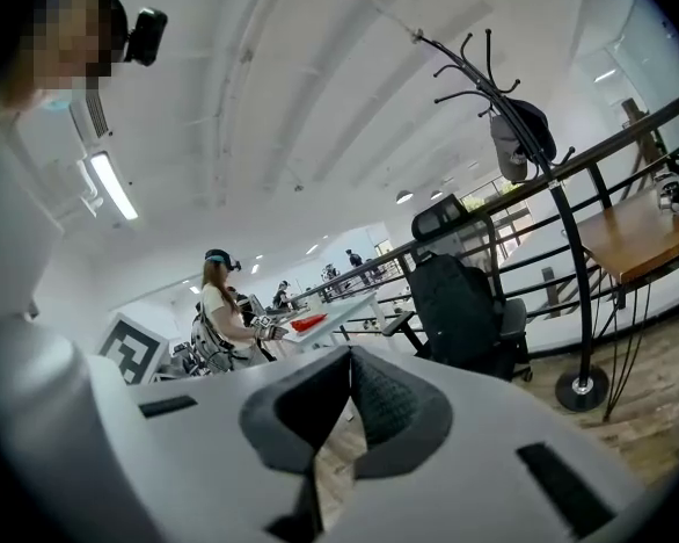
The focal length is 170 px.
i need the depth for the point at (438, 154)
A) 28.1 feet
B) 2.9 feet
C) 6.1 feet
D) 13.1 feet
D)
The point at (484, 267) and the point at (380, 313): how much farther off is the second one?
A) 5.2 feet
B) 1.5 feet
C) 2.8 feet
C)
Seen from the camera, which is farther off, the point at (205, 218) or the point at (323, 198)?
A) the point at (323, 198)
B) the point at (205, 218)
A)
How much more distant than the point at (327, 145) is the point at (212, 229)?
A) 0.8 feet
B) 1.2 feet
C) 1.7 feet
C)
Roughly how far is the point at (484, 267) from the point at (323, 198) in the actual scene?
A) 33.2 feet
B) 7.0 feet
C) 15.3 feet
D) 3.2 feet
C)
